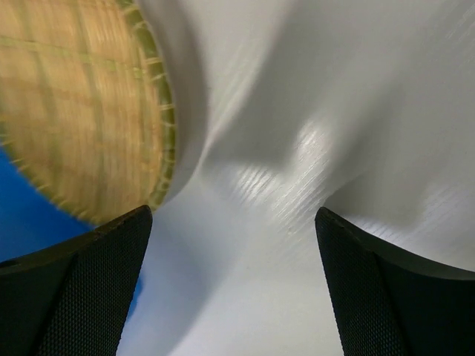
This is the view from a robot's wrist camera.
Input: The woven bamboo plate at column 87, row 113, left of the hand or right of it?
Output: left
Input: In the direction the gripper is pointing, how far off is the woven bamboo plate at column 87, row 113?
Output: 2.7 inches
